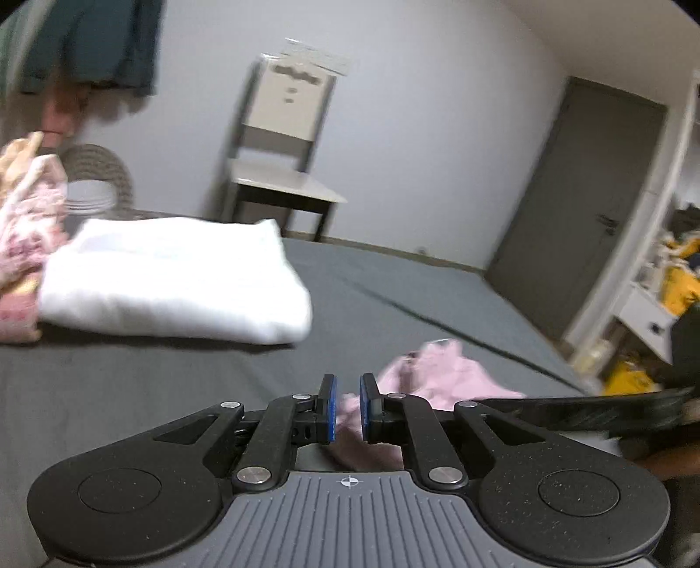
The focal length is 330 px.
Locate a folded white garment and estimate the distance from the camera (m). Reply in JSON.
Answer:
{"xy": [175, 279], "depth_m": 0.217}

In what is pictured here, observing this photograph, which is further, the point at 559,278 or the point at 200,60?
the point at 559,278

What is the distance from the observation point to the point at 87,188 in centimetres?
87.1

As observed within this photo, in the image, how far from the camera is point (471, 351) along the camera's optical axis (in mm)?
381

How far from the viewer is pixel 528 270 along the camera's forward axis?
2079 millimetres

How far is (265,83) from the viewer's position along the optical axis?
1.094 m

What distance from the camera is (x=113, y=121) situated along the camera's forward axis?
3.098ft

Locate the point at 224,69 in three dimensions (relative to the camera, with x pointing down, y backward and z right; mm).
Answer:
(-995, -1038, -511)

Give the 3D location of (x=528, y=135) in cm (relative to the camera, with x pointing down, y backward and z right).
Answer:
(-120.8, -182.7, 135.7)

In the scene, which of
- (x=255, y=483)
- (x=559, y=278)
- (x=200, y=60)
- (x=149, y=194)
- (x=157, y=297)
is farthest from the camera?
(x=559, y=278)

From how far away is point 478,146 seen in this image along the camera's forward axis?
176.5cm

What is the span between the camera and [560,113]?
66.94 inches

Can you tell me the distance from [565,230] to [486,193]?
24.81 inches

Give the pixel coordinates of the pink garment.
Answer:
(442, 380)

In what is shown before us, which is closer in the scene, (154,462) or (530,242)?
(154,462)

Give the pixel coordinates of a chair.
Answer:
(280,177)

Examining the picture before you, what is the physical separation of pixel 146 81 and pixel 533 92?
2362 millimetres

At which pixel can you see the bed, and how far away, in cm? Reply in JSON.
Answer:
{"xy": [131, 393], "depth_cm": 17.0}

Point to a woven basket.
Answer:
(99, 175)

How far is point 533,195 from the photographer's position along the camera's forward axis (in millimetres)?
2007

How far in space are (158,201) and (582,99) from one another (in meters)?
2.841

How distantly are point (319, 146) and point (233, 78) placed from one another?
1.811ft

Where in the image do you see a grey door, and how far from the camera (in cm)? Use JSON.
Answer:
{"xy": [568, 217], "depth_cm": 176.6}
